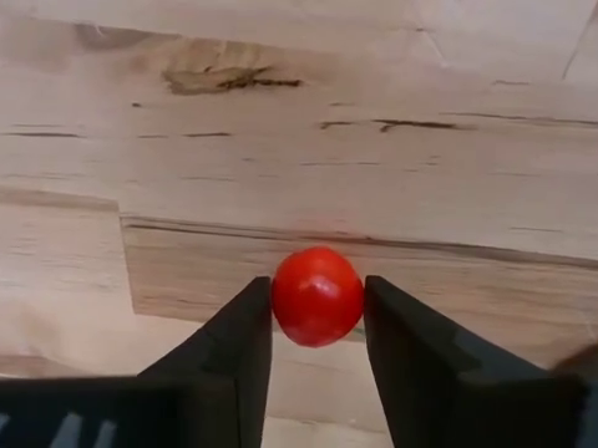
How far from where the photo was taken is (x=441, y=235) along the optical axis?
0.108m

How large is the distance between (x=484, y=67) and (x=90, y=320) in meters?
0.136

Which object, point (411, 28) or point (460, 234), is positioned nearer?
point (411, 28)

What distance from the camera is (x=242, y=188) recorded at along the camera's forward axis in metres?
0.102

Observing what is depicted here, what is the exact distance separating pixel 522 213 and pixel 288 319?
0.065 m

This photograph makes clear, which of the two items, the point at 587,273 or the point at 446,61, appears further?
the point at 587,273

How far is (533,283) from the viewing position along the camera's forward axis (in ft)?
0.382

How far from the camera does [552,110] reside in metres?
0.089

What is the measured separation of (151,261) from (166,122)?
4.5 cm

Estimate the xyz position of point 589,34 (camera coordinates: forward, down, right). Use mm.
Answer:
(81, -37, 57)

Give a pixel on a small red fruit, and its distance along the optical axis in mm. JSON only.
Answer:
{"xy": [317, 295], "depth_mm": 100}

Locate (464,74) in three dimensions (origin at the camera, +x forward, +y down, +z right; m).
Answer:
(0.086, -0.032, 0.035)

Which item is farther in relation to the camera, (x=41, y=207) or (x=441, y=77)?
(x=41, y=207)

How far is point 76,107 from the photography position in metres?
0.091

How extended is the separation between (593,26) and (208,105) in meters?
0.079

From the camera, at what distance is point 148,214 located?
0.108 m

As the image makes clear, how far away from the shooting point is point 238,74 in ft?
0.285

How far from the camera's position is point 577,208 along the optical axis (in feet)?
0.335
